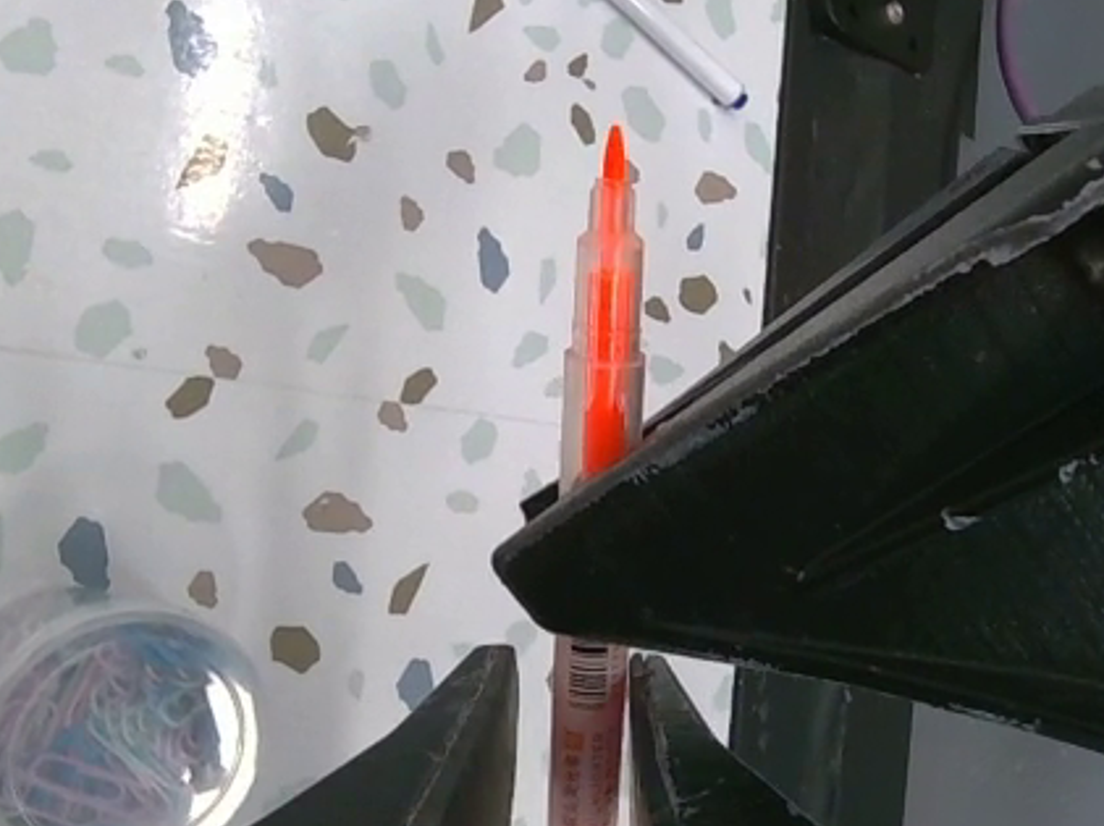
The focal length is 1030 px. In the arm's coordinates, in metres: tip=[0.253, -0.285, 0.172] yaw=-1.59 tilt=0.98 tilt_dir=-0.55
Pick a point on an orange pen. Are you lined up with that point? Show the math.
Orange pen: at (604, 355)
Going straight down, the gripper lands at: (226, 572)
Offset right in the image ≈ -0.012 m, ignoring height (the point only appears right of the landing spot because of the viewpoint)
Offset up in the image ≈ 0.043 m
Image right, in the arm's axes = (cos(yaw), sin(yaw)) = (cos(-1.59), sin(-1.59)) = (-0.019, -1.000)
Image up, in the arm's axes = (-sin(yaw), cos(yaw)) = (1.000, -0.019)
Move = offset right * image right + offset up * image up = -0.012 * (-0.019, -1.000) + 0.043 * (1.000, -0.019) = (0.043, 0.011) m
Target = tip + move = (0.253, -0.285) + (0.043, 0.011) = (0.296, -0.274) m
Length of the move = sqrt(0.043^2 + 0.011^2) = 0.044 m
Lined up (within 0.02 m)? 0.044 >= 0.02, so no
